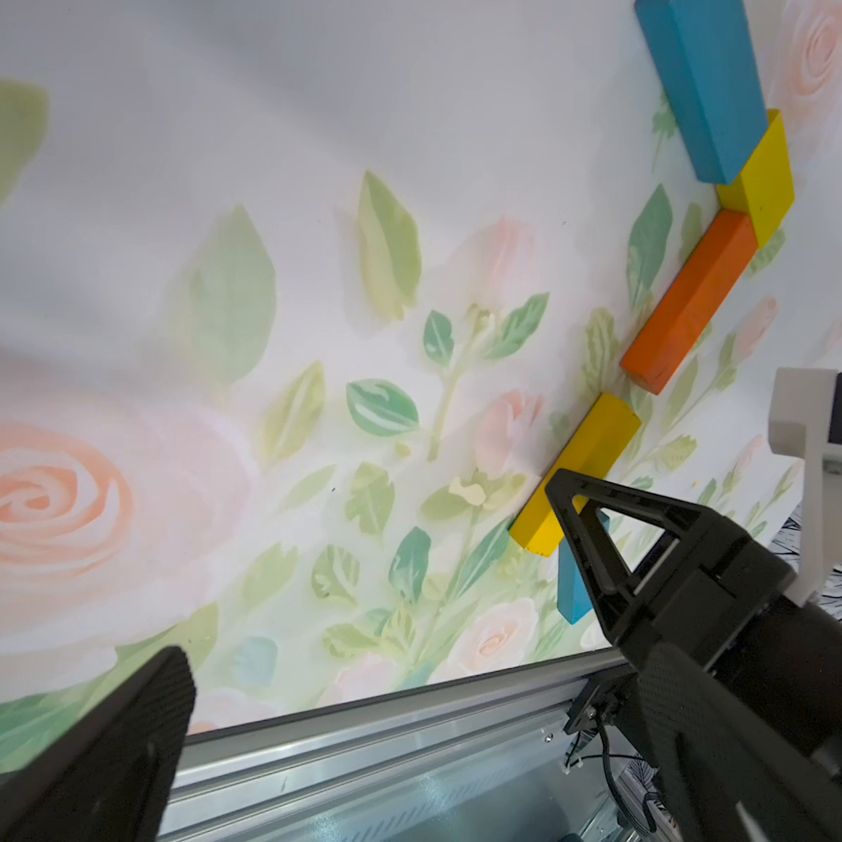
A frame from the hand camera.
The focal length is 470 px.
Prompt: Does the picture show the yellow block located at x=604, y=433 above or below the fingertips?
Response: above

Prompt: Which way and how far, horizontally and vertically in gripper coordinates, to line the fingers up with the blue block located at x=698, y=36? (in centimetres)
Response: 9.5 cm to the right; 12.2 cm up

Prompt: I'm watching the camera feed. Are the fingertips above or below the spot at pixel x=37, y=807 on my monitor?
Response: above

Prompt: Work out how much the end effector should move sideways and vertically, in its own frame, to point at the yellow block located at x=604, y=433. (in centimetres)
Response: 9.2 cm to the right; 3.2 cm down

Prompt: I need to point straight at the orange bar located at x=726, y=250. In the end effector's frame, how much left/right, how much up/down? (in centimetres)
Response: 14.7 cm to the right; 4.9 cm up

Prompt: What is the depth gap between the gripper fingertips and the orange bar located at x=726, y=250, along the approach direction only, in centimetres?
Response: roughly 17.5 cm

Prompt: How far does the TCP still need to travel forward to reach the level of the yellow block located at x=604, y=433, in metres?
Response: roughly 0.147 m

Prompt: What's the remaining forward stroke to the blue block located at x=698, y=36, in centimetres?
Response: roughly 13.8 cm

